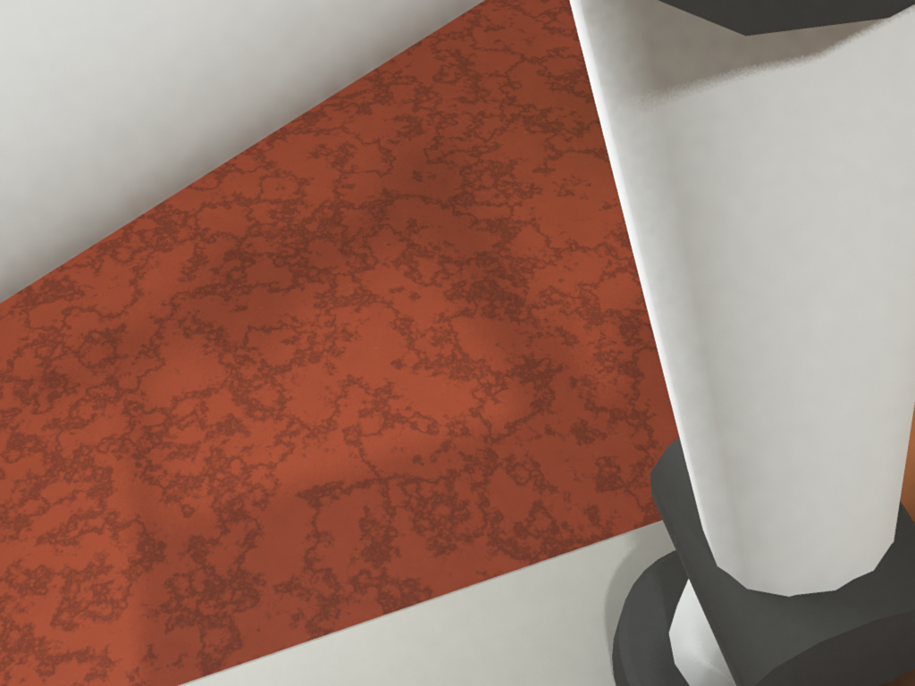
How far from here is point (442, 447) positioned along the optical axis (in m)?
1.34

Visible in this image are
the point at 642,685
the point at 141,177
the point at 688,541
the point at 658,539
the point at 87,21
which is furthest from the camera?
the point at 658,539

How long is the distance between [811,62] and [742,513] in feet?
0.59

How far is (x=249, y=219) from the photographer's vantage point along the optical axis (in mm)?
1676

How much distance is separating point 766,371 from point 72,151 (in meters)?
0.16

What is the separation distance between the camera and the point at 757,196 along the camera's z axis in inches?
6.61

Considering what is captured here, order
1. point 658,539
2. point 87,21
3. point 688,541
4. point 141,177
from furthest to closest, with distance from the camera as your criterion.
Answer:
point 658,539 → point 688,541 → point 141,177 → point 87,21

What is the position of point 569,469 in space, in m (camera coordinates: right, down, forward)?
(0.164, 0.185, 1.312)

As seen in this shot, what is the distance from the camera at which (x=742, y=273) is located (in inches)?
7.43

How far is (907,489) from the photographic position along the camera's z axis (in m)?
0.45

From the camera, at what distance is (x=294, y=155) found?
5.912ft

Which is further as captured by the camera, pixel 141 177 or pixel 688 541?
pixel 688 541

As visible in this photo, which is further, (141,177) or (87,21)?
(141,177)

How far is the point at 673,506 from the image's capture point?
1.278 ft

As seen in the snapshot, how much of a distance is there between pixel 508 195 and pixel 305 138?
17.65 inches

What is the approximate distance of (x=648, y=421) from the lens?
1.37 metres

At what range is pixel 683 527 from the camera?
15.06 inches

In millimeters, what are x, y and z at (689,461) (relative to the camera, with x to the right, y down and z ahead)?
(79, 40, 305)

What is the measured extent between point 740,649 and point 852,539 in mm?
77

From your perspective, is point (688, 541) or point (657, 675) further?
point (657, 675)

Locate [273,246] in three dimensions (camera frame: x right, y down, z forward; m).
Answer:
(-0.333, -0.174, 1.626)

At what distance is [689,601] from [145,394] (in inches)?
45.25

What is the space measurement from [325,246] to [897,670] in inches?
53.56
